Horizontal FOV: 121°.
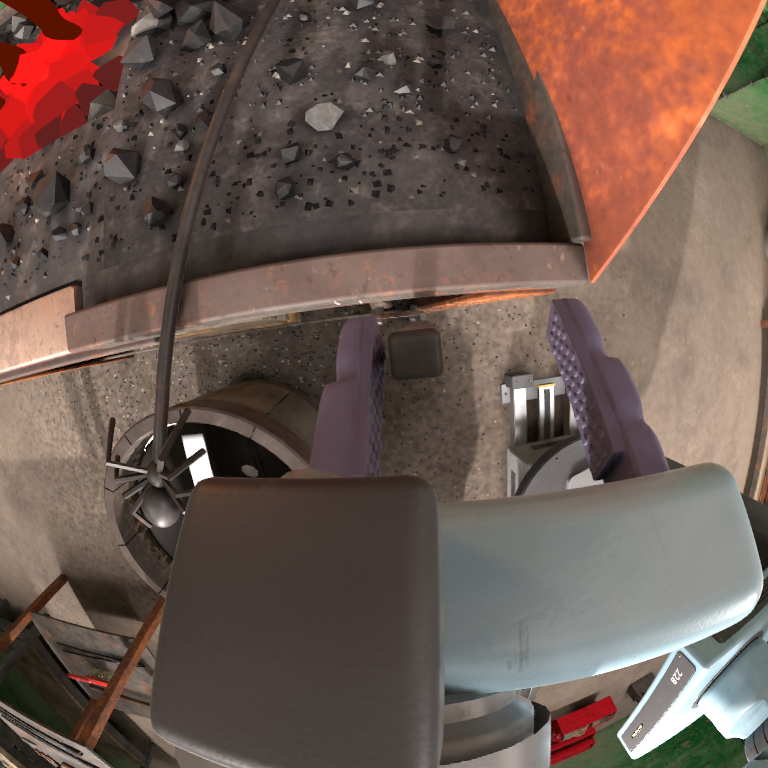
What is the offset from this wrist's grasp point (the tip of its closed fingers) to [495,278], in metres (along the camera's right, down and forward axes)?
(0.072, -0.051, 0.103)

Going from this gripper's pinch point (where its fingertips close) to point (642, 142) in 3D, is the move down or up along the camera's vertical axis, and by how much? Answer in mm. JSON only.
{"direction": "up", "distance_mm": 120}

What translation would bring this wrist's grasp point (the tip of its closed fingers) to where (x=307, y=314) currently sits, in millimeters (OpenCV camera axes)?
(-209, -174, 850)

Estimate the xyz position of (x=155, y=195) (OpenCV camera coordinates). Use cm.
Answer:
(-17.7, -14.6, 21.5)

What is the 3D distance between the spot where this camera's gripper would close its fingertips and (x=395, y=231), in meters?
0.150

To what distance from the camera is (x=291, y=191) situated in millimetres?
220

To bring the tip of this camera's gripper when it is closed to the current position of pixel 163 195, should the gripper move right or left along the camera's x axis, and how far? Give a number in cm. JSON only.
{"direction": "left", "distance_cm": 16.8}

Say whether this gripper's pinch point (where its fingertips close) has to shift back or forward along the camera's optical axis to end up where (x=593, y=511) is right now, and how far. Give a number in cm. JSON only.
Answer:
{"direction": "back", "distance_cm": 6.9}

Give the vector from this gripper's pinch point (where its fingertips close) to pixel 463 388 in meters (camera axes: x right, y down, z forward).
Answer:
(0.232, 0.030, 0.922)

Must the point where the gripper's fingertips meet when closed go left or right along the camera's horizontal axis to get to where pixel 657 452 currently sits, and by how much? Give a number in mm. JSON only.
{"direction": "right", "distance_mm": 62}

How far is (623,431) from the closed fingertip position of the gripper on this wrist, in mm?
78

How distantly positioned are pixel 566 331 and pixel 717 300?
1.760 metres

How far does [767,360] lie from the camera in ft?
3.862

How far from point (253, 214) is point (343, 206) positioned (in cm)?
6.4

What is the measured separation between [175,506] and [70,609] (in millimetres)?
1946

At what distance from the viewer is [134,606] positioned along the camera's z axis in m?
1.077

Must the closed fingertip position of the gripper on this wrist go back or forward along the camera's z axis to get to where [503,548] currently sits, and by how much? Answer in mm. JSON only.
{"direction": "back", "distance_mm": 69}

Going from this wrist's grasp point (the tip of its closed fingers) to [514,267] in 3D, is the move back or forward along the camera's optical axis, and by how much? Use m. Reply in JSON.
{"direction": "forward", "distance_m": 0.103}

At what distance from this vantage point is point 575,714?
132.8 cm

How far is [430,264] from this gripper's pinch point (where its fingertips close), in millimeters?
117
